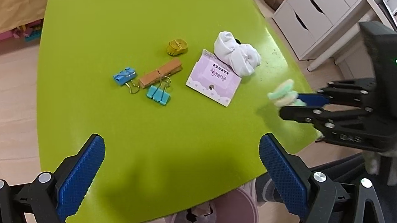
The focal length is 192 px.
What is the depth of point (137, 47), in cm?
26.2
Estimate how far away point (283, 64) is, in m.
0.337
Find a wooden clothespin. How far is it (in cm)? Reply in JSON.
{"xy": [161, 73], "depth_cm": 23.6}
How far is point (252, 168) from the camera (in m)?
0.219
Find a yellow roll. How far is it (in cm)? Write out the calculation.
Location: (177, 47)
Edges: (166, 49), (187, 46)
Apparent span = √((187 - 166)² + (49 - 46)²) = 21 px
True span ≈ 3.1 cm
Distance from the camera = focal length · true span / apparent span = 192 · 3.1 / 21 = 28.3 cm
